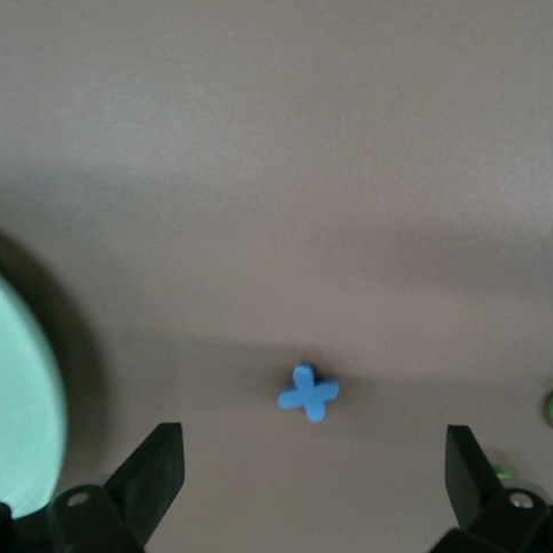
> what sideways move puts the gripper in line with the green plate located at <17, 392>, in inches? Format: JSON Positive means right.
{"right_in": -6}
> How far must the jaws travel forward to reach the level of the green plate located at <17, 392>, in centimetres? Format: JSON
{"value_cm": 6}
